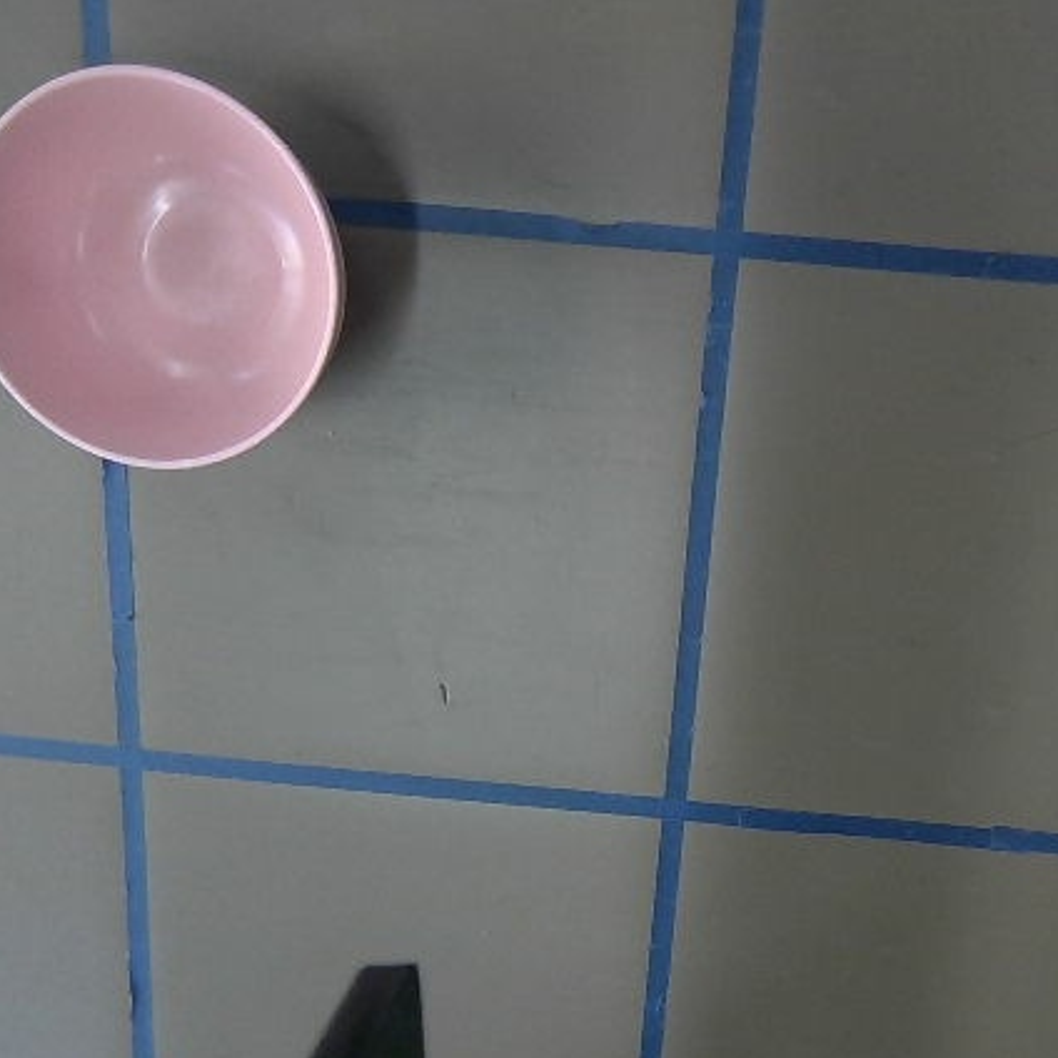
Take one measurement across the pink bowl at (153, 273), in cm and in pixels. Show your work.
Actual span ≈ 13.2 cm
Opposite edges: (14, 396), (276, 135)
Span in the image = √((276 - 14)² + (396 - 135)²) = 370 px
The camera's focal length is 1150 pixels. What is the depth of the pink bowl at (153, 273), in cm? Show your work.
Depth = focal length × actual span / span in the image = 1150 × 13.2 / 370 = 41.0 cm
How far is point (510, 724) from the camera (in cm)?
49.7
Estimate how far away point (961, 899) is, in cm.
50.9
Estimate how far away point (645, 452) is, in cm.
46.2
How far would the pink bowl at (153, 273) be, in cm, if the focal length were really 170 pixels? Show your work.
Depth = focal length × actual span / span in the image = 170 × 13.2 / 370 = 6.1 cm
